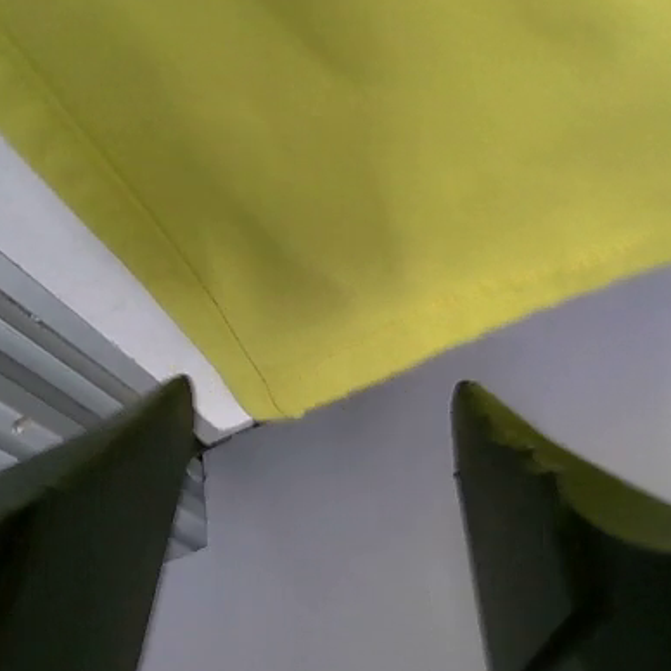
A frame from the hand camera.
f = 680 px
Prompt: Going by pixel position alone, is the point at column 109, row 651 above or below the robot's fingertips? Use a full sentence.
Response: In the picture, the point at column 109, row 651 is below the robot's fingertips.

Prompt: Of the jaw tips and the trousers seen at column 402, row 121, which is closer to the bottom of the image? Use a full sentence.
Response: The jaw tips are nearer the bottom of the image than the trousers seen at column 402, row 121.

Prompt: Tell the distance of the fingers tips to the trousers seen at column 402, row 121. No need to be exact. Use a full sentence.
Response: The separation between the fingertips and the trousers seen at column 402, row 121 measures 62 mm.

